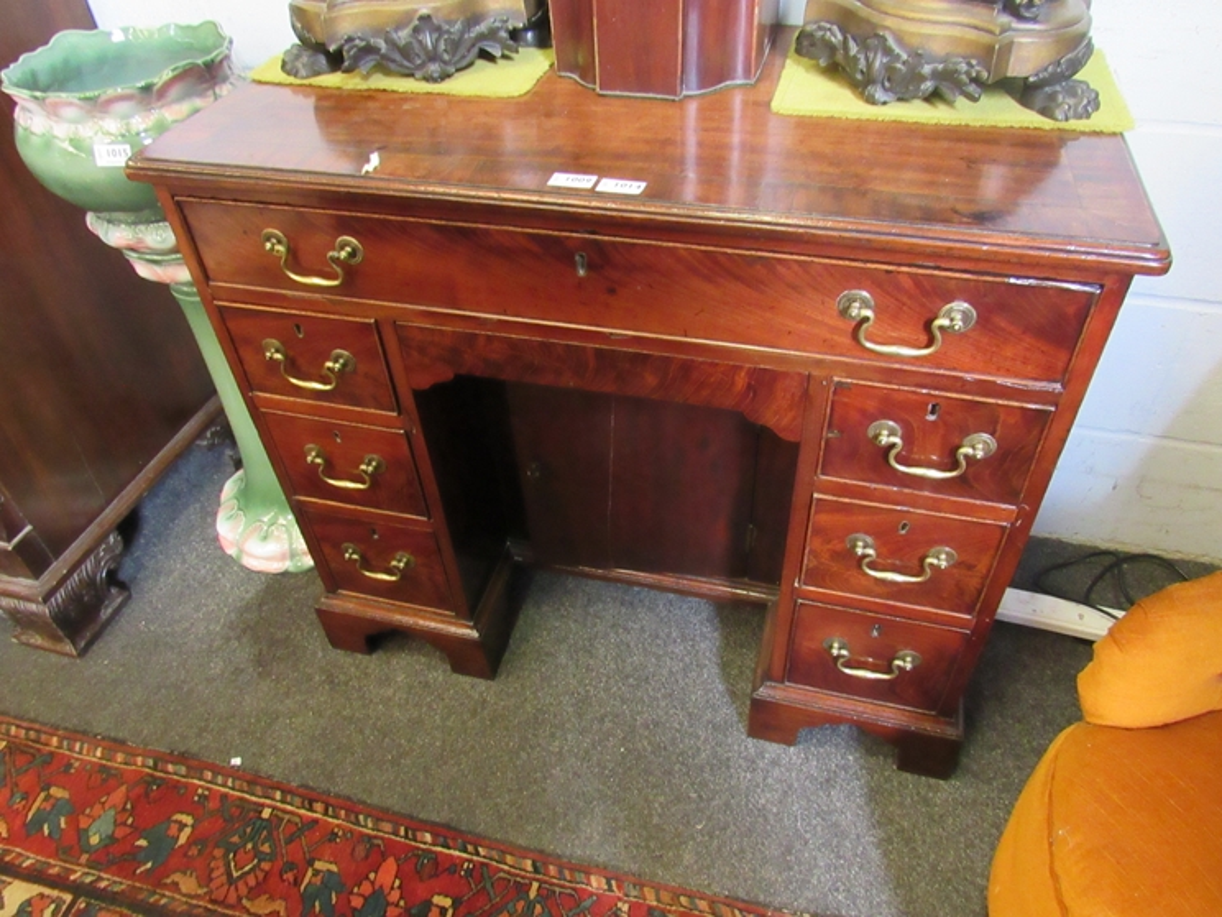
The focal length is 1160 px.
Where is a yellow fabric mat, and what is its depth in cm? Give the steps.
Location: (963, 112)
Endpoints: (772, 96), (1130, 115)
Size in pixels = sqrt((1130 - 772)^2 + (115 - 96)^2) = 359 px
Real size ≈ 34.3 cm
Depth = focal length * real size / size in pixels = 1160 * 34.3 / 359 = 110.8 cm
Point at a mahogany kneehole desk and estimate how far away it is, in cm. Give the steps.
Location: (664, 364)
Endpoints: (204, 290), (1066, 429)
Size in pixels = sqrt((1066 - 204)^2 + (429 - 290)^2) = 873 px
Real size ≈ 84.3 cm
Depth = focal length * real size / size in pixels = 1160 * 84.3 / 873 = 112.0 cm
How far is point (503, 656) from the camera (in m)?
1.60
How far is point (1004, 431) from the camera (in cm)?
106.2
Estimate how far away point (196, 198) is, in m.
1.11
